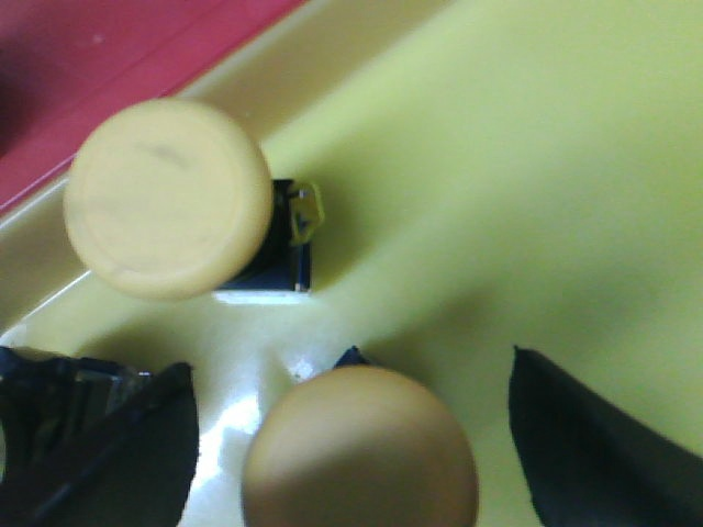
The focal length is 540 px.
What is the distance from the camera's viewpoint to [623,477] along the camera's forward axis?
0.236ft

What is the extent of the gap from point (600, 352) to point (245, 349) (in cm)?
10.6

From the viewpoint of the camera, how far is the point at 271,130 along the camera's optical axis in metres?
0.177

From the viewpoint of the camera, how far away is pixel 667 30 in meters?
0.177

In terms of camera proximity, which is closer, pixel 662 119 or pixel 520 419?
pixel 520 419

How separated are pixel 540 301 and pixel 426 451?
0.091 meters

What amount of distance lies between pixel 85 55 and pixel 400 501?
180 millimetres

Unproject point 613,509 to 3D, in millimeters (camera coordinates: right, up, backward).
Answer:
(36, -36, -75)

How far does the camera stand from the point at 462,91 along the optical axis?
17.8 centimetres

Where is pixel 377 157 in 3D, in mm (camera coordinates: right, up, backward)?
(10, 30, -176)

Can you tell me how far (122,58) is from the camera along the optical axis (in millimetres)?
189

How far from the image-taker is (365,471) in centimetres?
8.6

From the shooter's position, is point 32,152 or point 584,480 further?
point 32,152

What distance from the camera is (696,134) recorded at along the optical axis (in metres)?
0.170

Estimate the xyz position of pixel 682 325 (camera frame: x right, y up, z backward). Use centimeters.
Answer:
(9.8, -2.2, -15.9)

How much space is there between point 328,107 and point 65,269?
99mm

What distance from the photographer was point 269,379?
165mm

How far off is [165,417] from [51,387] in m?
0.046

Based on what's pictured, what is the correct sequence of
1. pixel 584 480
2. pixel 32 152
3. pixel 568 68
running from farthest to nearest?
pixel 568 68 → pixel 32 152 → pixel 584 480

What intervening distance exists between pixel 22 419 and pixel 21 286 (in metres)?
0.066

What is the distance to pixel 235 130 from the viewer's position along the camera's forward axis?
100 millimetres

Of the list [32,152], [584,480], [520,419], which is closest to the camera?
[584,480]

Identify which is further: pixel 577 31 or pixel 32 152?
pixel 577 31
